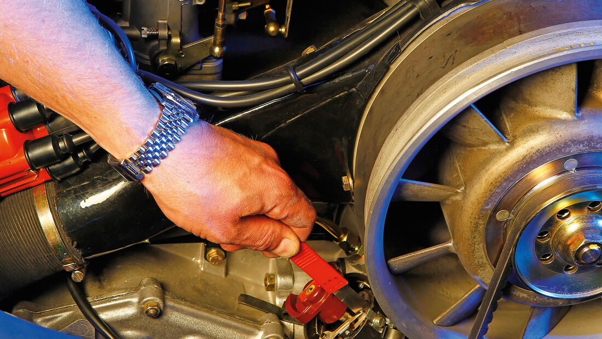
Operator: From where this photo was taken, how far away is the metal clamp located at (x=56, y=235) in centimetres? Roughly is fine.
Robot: around 50 centimetres
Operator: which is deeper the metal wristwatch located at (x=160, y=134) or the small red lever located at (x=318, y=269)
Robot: the small red lever
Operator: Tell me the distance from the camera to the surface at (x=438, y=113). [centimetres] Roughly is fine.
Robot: around 37 centimetres
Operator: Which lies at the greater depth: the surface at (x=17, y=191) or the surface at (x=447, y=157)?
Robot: the surface at (x=17, y=191)
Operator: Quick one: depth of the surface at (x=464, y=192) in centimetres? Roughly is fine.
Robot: around 41 centimetres
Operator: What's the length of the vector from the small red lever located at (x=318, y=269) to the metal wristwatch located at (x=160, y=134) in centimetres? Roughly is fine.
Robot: around 17 centimetres
